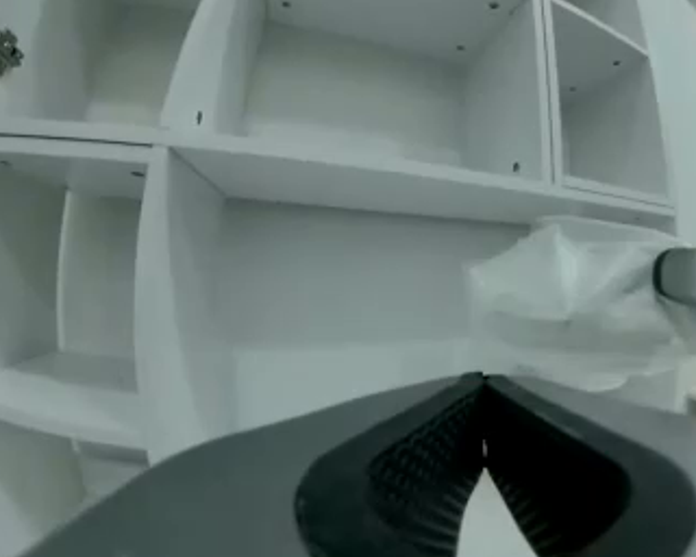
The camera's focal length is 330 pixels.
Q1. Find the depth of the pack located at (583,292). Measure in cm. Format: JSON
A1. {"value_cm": 11.8}

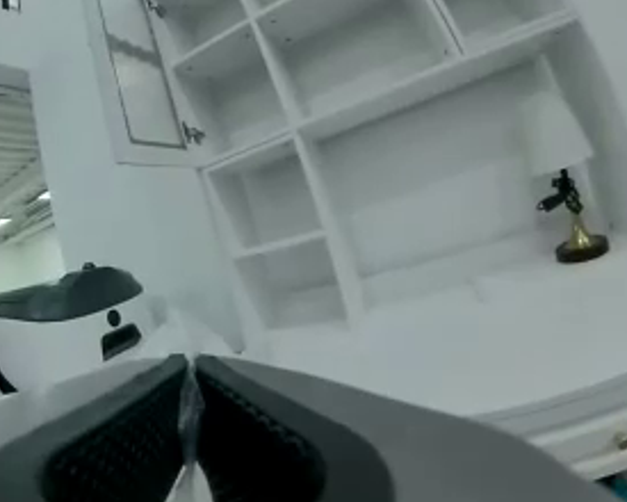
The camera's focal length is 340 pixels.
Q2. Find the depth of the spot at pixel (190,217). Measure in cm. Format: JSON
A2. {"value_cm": 125.1}

